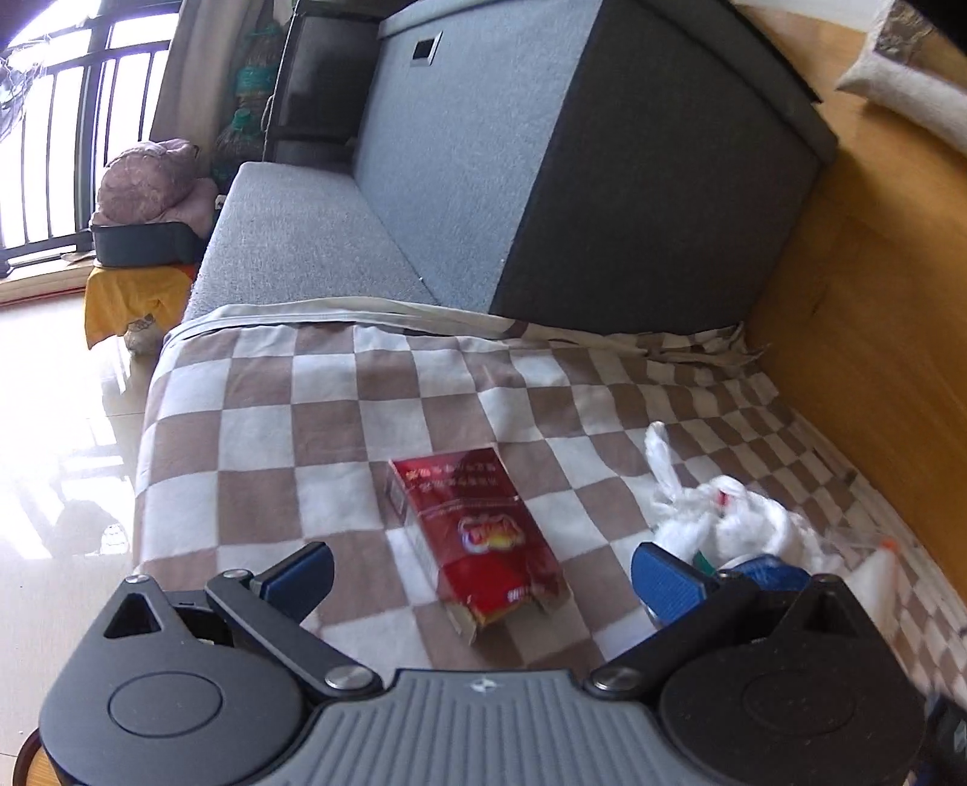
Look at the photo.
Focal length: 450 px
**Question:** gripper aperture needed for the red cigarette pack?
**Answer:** 53 mm

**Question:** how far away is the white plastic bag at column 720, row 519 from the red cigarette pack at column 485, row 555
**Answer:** 130 mm

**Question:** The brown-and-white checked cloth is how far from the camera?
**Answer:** 212 mm

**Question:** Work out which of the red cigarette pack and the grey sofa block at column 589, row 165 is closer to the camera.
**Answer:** the red cigarette pack

